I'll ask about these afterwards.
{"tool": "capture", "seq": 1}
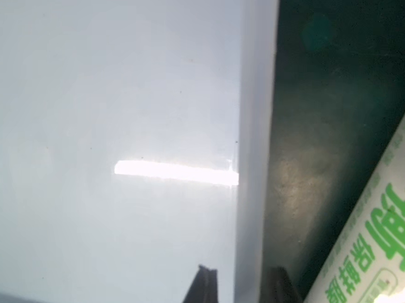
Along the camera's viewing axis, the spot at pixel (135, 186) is 16.1 centimeters out.
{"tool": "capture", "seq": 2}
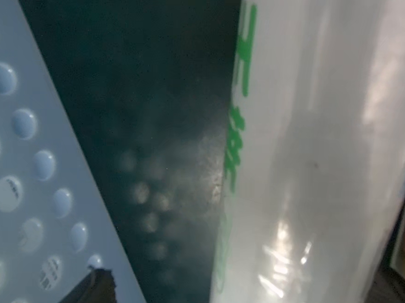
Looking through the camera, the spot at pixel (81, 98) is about 12.7 centimeters away.
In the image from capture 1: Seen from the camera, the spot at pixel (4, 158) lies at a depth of 17.5 centimeters.
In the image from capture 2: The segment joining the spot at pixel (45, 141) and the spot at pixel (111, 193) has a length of 3.8 centimeters.
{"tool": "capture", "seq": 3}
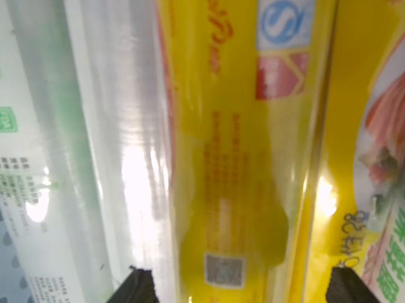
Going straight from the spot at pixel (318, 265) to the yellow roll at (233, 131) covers 5.5 centimeters.
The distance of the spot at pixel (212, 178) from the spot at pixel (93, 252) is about 9.6 centimeters.
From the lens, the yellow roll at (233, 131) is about 6.8 centimeters away.
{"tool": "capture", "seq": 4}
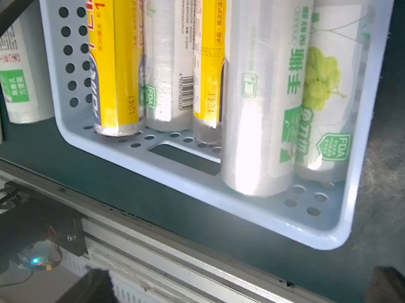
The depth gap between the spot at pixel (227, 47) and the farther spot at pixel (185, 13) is 6.0 centimeters.
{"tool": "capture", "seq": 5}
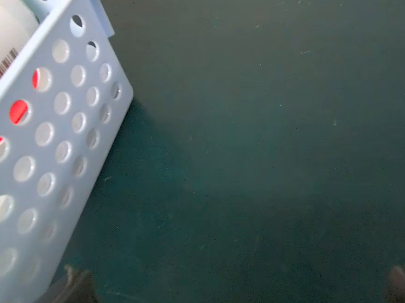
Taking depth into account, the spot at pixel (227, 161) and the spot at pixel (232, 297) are 6.3 centimeters apart.
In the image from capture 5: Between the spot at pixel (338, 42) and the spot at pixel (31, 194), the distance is 19.6 centimeters.
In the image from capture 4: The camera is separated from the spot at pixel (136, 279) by 44.7 centimeters.
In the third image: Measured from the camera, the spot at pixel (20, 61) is 10.0 centimeters away.
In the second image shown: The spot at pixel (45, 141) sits 11.9 centimeters from the camera.
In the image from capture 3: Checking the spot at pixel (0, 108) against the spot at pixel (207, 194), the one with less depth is the spot at pixel (207, 194).
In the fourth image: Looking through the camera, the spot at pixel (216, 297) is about 36.9 centimeters away.
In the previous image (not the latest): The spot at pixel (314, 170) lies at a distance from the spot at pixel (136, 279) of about 33.0 centimeters.
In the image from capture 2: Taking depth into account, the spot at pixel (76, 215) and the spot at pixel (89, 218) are 0.8 centimeters apart.
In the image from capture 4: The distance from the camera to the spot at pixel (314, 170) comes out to 19.7 centimeters.
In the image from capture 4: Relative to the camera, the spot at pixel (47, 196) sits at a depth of 51.2 centimeters.
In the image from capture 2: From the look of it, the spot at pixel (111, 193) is 14.5 centimeters from the camera.
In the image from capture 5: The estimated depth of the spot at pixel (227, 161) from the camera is 17.5 centimeters.
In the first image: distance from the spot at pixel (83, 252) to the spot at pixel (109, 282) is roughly 2.2 centimeters
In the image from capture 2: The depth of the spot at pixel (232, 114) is 7.3 centimeters.
